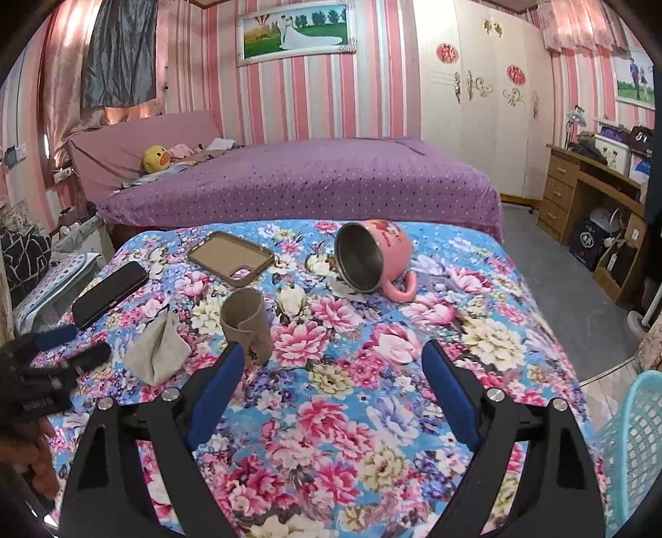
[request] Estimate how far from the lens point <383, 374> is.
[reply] 19.5 cm
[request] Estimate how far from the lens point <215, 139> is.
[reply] 240.7 cm
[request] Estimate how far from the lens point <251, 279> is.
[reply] 31.2 cm
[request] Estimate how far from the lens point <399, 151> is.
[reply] 130.6 cm
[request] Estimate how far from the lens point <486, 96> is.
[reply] 157.8 cm
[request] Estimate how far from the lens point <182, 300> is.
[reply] 28.4 cm
